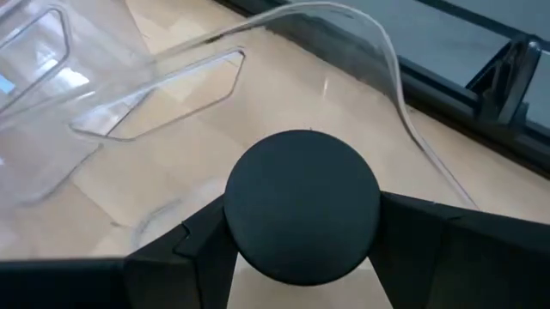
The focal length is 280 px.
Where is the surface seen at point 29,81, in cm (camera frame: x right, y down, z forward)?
(-20.9, -6.2, 23.6)

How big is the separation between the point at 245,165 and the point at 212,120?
13.8 cm

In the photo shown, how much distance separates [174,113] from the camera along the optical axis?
21.8 cm

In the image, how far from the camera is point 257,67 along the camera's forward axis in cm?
23.1

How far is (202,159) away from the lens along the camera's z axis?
0.202 meters

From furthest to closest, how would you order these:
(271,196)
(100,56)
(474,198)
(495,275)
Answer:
1. (100,56)
2. (474,198)
3. (271,196)
4. (495,275)

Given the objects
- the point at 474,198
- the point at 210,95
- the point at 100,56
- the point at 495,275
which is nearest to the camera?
the point at 495,275

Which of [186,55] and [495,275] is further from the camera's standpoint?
[186,55]

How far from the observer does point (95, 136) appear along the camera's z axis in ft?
0.698

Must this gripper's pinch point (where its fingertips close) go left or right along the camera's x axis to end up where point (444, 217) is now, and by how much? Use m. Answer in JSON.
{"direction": "right", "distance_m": 0.029}

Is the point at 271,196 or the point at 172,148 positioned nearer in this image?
the point at 271,196

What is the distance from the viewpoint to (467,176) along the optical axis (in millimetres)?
188

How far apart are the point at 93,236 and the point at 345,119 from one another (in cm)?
19.3

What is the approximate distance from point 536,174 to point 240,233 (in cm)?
21.7

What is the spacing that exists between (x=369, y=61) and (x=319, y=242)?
187 millimetres

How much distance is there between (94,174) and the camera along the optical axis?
0.660ft

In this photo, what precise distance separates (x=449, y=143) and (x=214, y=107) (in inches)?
6.89

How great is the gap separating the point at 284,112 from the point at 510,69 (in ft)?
0.493

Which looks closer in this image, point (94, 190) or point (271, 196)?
point (271, 196)

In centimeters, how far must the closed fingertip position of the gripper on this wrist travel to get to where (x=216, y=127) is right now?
12.2

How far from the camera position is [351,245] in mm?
75

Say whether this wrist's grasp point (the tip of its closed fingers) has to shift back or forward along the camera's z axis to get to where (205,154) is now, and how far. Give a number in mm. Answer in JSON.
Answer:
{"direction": "forward", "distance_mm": 94}

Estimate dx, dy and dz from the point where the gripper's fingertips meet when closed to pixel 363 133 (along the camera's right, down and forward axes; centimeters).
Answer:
(5.5, -3.4, 9.4)

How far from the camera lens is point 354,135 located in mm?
204

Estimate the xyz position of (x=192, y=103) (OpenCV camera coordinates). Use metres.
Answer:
(-0.065, -0.040, 0.221)

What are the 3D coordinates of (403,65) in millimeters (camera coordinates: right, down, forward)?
(96, -65, 205)

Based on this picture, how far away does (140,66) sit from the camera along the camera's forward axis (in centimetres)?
23.7
